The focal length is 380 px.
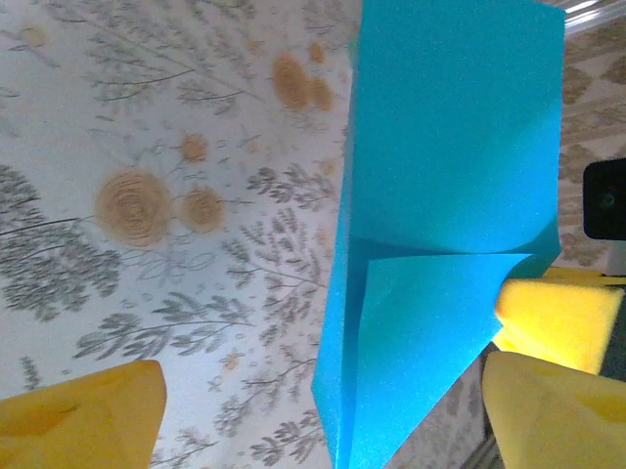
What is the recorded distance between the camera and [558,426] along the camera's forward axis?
0.066m

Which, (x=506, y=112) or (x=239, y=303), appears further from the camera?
(x=239, y=303)

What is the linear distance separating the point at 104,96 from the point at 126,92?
1.3cm

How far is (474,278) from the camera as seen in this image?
14.2cm

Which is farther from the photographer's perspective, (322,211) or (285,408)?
(322,211)

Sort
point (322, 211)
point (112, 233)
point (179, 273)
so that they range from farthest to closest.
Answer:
1. point (322, 211)
2. point (179, 273)
3. point (112, 233)

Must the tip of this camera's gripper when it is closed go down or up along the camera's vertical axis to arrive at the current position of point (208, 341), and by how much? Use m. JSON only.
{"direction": "down", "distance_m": 0.031}

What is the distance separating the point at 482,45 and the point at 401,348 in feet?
0.377

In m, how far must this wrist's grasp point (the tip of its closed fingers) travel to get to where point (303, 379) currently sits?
0.218

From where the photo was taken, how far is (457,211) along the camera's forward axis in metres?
0.139

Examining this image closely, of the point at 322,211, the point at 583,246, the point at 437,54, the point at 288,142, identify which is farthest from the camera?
the point at 583,246

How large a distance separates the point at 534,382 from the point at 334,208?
28.0cm

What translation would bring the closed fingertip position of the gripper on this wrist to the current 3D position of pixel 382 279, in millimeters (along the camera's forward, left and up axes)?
(34, -21, 19)

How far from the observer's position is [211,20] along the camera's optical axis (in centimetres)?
25.3

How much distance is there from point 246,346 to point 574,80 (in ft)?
2.397

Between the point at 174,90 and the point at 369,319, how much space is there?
184 millimetres

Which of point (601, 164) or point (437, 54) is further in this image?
point (601, 164)

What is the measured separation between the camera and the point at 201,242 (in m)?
0.234

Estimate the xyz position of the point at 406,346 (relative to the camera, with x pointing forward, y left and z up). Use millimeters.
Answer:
(132, -31, -39)

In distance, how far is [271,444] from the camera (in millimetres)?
265

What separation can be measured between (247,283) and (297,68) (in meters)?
0.187

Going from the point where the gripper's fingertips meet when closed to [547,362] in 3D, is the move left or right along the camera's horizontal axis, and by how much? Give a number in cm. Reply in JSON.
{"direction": "right", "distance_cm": 4.9}

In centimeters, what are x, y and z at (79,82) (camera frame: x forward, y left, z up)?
(18.6, 11.7, 7.5)

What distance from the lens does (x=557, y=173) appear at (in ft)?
0.488

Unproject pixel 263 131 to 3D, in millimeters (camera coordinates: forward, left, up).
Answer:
(284, 39, 77)

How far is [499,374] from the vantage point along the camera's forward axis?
0.284 feet

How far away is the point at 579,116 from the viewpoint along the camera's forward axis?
65.0 centimetres
